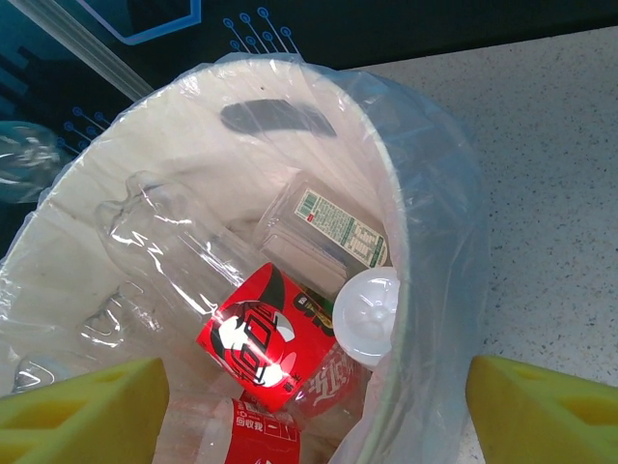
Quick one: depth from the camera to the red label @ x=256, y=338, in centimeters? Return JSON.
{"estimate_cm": 21.4}
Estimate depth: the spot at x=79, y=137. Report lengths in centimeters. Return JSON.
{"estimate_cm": 76.3}
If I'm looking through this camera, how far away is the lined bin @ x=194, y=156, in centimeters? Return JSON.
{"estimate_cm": 27.2}
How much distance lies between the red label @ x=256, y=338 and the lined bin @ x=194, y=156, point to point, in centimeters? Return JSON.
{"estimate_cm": 14.0}
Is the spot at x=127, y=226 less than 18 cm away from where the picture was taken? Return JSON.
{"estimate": false}
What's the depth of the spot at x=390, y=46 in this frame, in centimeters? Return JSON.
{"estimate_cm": 55.2}
